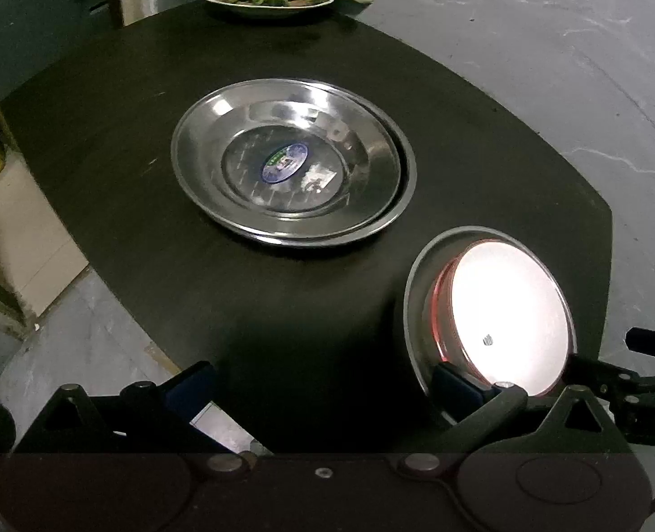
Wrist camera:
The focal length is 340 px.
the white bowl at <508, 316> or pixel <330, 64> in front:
The white bowl at <508, 316>.
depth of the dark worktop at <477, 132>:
33.5 centimetres.
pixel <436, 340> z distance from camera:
14.5 centimetres.
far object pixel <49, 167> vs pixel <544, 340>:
Pixel <49, 167>.
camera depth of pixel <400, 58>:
38.2 centimetres.
